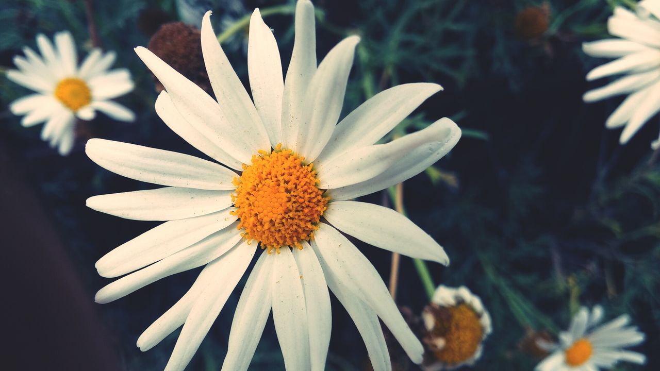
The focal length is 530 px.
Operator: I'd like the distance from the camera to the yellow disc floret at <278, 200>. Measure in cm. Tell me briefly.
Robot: Maybe 6.3 cm.
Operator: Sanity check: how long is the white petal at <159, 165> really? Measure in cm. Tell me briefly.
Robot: Maybe 1.8 cm.
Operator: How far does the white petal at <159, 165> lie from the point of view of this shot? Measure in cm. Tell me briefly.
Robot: It's roughly 6.4 cm from the lens.
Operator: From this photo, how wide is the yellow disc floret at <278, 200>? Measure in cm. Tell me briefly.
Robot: It measures about 1.3 cm.
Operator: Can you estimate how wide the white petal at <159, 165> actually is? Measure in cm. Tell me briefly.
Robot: I'd say 0.4 cm.
